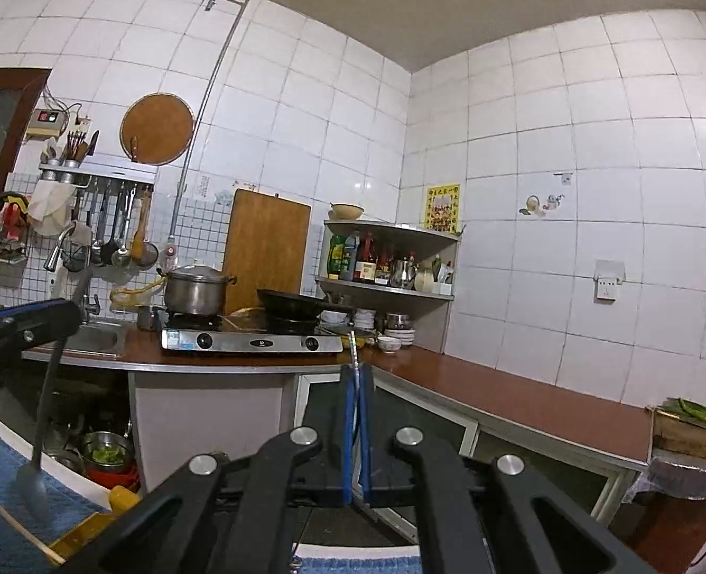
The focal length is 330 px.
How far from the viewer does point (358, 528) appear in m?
1.151

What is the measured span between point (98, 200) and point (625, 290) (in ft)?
7.331

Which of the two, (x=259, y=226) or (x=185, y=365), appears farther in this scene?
(x=259, y=226)

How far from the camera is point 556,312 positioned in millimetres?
1228

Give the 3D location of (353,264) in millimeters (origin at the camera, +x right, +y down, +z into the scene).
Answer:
(1, -121, 1728)

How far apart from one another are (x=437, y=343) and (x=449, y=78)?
1.731m

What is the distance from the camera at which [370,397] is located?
0.096 m

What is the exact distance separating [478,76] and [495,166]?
2.233ft

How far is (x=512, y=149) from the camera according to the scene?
144.6 centimetres

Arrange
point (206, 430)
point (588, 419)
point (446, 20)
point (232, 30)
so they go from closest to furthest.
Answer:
point (588, 419)
point (206, 430)
point (232, 30)
point (446, 20)

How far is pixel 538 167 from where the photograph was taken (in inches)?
52.43

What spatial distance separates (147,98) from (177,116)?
0.643ft

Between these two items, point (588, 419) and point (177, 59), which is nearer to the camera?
point (588, 419)

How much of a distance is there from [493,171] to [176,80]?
67.13 inches

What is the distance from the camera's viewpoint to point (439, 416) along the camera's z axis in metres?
0.996

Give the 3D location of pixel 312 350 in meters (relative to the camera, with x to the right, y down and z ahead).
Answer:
(-0.155, 0.243, 1.227)

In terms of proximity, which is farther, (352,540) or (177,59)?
(177,59)

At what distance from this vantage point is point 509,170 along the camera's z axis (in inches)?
57.76

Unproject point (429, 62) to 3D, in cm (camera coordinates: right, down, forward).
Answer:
(55.6, -163.7, 191.7)

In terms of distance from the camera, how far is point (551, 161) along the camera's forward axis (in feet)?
4.177

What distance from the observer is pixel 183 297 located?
3.411ft

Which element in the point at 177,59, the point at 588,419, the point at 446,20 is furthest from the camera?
the point at 446,20

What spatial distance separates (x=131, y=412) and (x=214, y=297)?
1.660ft
